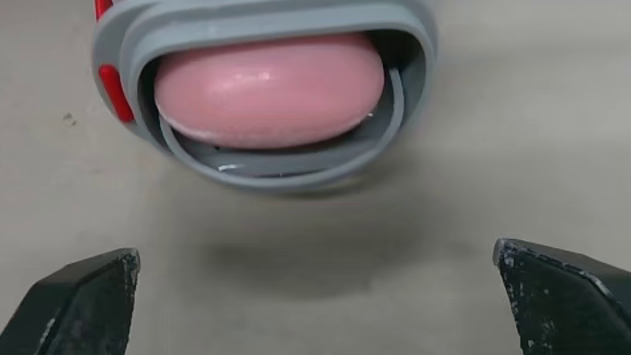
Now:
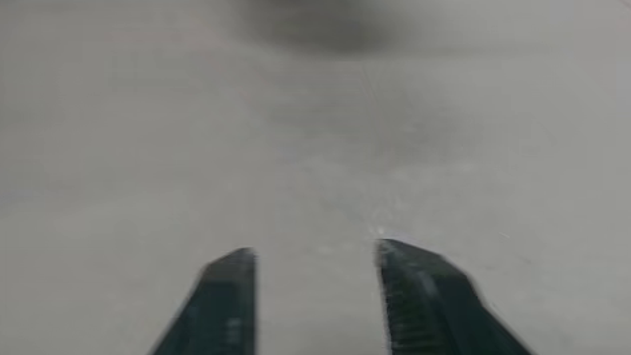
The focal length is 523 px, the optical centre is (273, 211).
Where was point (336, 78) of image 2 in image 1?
[323, 306]
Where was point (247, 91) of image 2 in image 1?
[144, 337]
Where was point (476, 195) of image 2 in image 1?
out of view
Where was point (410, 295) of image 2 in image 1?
on the gripper
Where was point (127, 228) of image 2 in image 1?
out of view
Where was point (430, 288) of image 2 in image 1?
on the gripper
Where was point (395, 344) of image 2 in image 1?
on the gripper
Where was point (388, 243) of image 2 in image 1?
on the gripper
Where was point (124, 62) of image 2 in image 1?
out of view
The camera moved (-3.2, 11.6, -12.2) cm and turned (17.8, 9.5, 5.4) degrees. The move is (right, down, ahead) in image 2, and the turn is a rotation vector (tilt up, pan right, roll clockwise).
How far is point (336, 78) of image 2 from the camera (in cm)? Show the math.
Same point in image 1: (323, 306)
Lens distortion: small
Without the rotation = (323, 306) rotated by (-17.8, -9.5, -5.4) degrees = (254, 488)
Disparity in y = 488 - 78 = 410 px
Pixels from centre = 488 - 211 = 277 px
Depth = (focal length * move down - pixels from centre * move ahead) / disparity = (523 * 11.6 - 277 * (-12.2)) / 410 = (6066.8 - (-3379.4)) / 410 = 9446.2 / 410 = 23.0 cm
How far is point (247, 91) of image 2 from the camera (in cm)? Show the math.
Same point in image 1: (144, 337)
Lens distortion: small
Without the rotation = (144, 337) rotated by (-17.8, -9.5, -5.4) degrees = (43, 564)
Disparity in y = 564 - 91 = 473 px
Pixels from centre = 564 - 211 = 353 px
Depth = (focal length * move down - pixels from centre * move ahead) / disparity = (523 * 11.6 - 353 * (-12.2)) / 473 = (6066.8 - (-4306.6)) / 473 = 10373.4 / 473 = 21.9 cm
